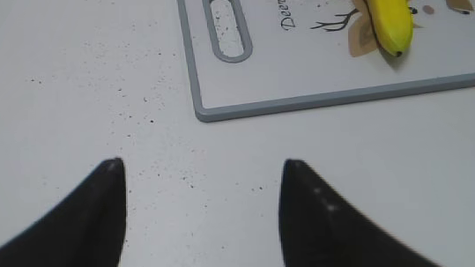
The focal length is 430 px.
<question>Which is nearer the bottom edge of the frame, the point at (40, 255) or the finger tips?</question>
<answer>the point at (40, 255)</answer>
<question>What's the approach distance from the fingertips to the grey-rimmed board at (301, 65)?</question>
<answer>0.293 meters</answer>
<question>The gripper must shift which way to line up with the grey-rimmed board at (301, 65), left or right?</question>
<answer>right</answer>
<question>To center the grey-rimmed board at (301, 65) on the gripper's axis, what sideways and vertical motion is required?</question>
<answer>right by 0.098 meters, down by 0.063 meters</answer>
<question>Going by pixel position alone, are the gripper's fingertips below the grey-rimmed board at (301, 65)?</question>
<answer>yes</answer>
